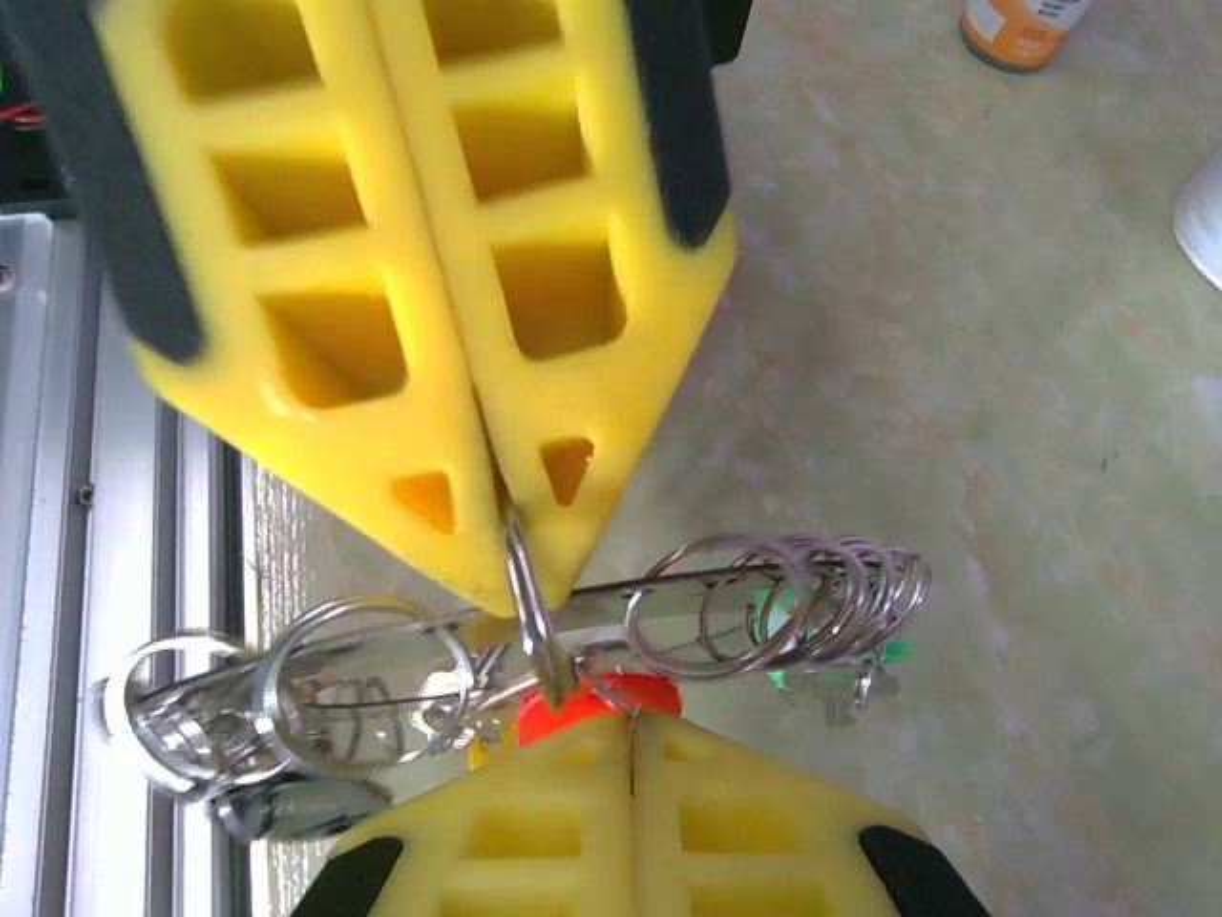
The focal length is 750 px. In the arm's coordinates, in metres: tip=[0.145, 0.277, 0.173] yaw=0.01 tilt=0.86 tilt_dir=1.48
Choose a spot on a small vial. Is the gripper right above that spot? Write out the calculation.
Small vial: pixel (1016, 37)
Spot straight below the gripper: (572, 779)
Error right in the picture ≈ 0.217 m
Error up in the picture ≈ 0.334 m
Picture right, in the arm's axes = (cos(yaw), sin(yaw)) = (cos(0.01), sin(0.01)) = (1.000, 0.010)
Picture up, in the arm's axes = (-sin(yaw), cos(yaw)) = (-0.010, 1.000)
Move = error right · picture right + error up · picture up = 0.217 · (1.000, 0.010) + 0.334 · (-0.010, 1.000) = (0.214, 0.336) m
New position = tip + move = (0.145, 0.277) + (0.214, 0.336) = (0.359, 0.613) m
Distance to move = √(0.214² + 0.336²) = 0.398 m
Lined up (within 0.02 m)? 0.398 ≥ 0.02, so no
